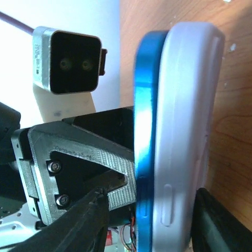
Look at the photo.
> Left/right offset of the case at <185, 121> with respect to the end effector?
1.0 cm to the right
